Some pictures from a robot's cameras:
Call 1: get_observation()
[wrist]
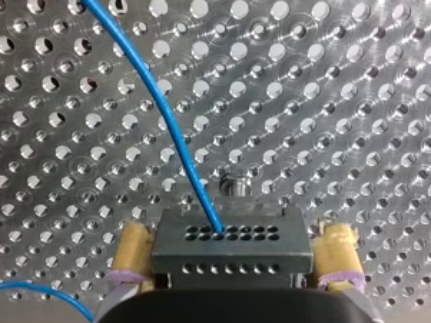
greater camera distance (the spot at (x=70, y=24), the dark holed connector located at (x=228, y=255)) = the spot at (x=70, y=24)
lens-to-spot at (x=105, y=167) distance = 0.258 metres
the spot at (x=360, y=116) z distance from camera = 0.238 metres
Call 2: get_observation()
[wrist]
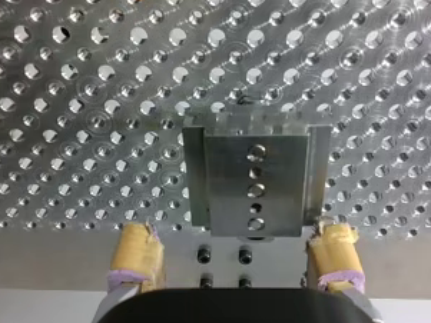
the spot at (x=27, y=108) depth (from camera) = 0.253 metres
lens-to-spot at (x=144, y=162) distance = 0.269 metres
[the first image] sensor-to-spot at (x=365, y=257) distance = 0.280 metres
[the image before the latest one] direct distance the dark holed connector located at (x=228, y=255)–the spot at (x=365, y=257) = 0.191 metres
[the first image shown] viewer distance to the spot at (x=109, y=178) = 0.261 metres
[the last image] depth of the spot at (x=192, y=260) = 0.313 metres
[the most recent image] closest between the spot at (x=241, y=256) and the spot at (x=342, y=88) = the spot at (x=342, y=88)
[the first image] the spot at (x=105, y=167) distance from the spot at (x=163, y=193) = 0.038 metres
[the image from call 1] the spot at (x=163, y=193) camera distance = 0.264 metres
